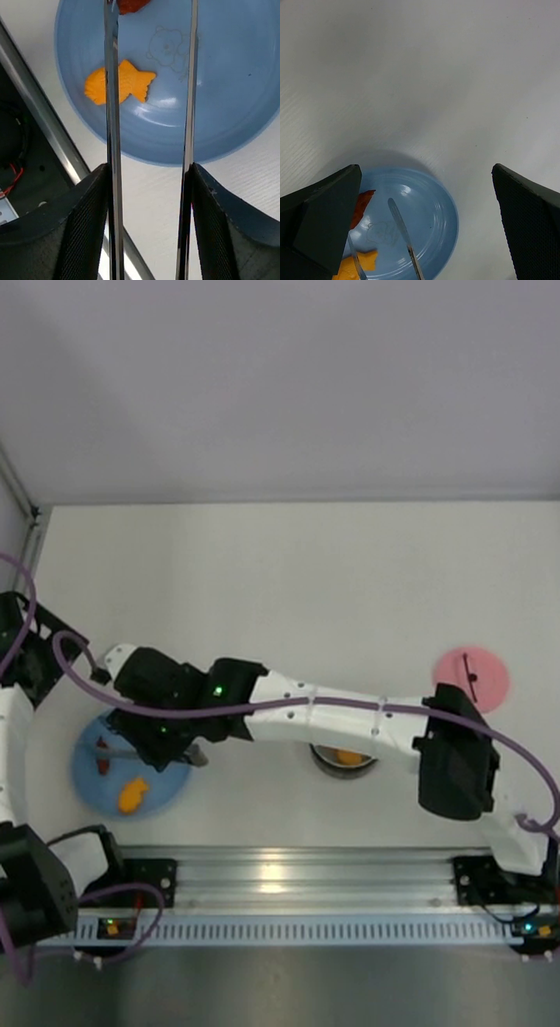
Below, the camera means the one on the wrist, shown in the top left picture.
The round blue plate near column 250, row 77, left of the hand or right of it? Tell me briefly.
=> The answer is right.
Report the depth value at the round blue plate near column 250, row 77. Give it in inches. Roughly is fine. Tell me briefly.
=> I'd say 10 inches.
